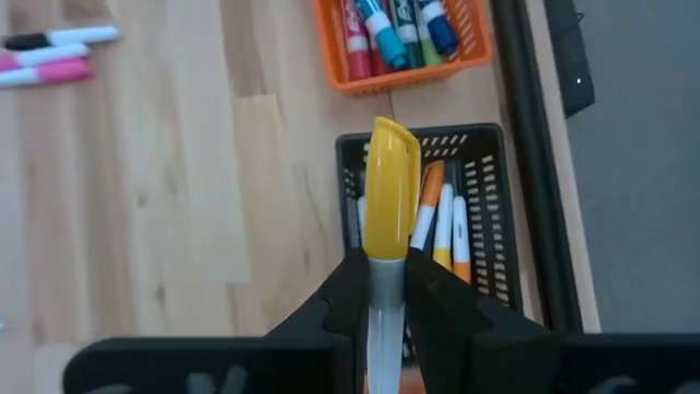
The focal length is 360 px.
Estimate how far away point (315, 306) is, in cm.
6.9
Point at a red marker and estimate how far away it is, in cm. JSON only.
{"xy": [356, 32], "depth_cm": 27.5}
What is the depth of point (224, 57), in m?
0.293
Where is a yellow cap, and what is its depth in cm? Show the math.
Location: (392, 184)
Endpoints: (389, 259), (395, 122)
Apparent span = √((395 - 389)² + (259 - 122)²) = 137 px
Real span ≈ 3.8 cm
Distance = focal length × real span / apparent span = 360 × 3.8 / 137 = 10.0 cm
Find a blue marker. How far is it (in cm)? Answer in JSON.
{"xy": [377, 23], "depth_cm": 26.3}
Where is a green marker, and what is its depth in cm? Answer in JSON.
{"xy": [431, 56], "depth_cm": 27.5}
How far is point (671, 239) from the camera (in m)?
1.138
